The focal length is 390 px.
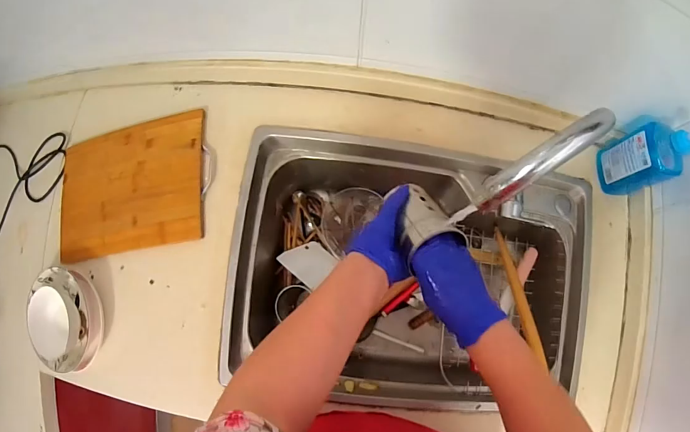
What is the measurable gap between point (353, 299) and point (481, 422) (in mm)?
341

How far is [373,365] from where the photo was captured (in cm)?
74.5

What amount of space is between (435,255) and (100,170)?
2.040 feet

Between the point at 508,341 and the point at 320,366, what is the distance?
19.5 cm

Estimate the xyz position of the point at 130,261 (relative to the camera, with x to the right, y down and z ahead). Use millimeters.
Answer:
(-382, 63, 603)

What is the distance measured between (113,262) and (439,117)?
24.96 inches

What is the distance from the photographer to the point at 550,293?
62.4cm

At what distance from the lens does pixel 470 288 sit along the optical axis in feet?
1.352

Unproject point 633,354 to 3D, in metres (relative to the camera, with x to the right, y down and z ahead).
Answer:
(0.512, 0.237, 0.515)

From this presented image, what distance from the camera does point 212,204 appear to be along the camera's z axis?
62.2 cm

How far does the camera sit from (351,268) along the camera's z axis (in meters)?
0.423

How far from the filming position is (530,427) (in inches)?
11.91

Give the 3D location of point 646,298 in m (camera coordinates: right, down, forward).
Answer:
(0.533, 0.132, 0.524)

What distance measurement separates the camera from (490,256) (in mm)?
700

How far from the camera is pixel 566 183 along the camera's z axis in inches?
24.56

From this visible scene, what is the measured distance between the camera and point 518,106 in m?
0.608
